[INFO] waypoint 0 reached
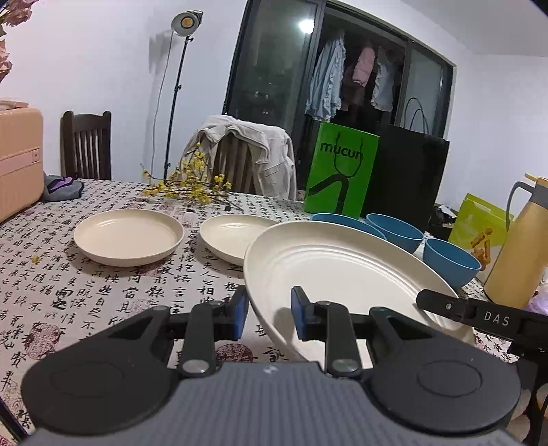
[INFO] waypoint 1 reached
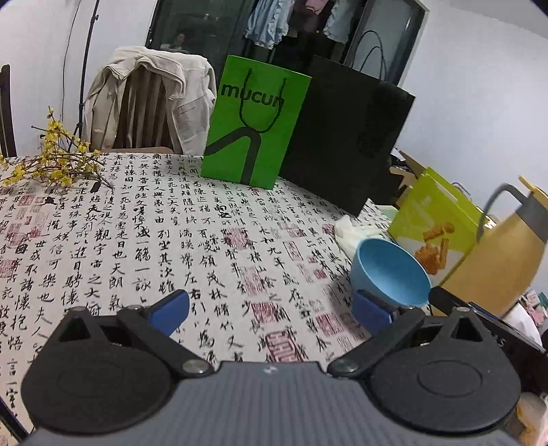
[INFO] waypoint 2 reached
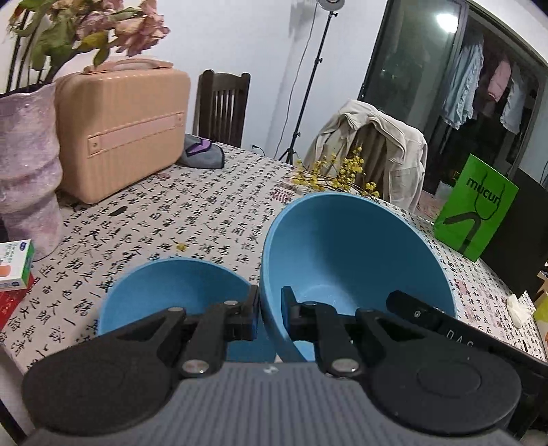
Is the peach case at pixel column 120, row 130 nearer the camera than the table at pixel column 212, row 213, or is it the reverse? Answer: peach case
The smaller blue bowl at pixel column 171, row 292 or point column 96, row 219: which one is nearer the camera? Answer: smaller blue bowl at pixel column 171, row 292
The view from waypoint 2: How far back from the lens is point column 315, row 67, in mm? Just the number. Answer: 1507
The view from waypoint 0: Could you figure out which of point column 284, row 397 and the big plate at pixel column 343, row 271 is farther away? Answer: big plate at pixel column 343, row 271
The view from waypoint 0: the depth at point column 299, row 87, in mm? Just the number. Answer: 2012
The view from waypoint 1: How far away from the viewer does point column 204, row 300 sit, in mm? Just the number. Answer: 315
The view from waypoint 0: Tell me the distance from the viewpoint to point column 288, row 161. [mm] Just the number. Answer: 1392
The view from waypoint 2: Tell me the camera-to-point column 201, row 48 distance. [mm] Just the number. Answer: 714
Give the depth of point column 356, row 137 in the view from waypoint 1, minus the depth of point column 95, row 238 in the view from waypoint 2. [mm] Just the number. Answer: 202
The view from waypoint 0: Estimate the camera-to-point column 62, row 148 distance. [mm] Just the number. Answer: 700
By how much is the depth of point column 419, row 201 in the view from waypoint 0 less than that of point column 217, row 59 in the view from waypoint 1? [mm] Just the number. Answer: 910
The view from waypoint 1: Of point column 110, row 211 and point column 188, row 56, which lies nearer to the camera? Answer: point column 110, row 211
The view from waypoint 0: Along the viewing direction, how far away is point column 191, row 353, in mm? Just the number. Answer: 65
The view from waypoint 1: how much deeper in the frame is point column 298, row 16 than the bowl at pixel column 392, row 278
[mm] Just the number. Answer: 1770
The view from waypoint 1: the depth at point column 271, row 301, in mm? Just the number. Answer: 347
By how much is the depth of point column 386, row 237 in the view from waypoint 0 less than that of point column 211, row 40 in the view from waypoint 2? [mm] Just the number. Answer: 243
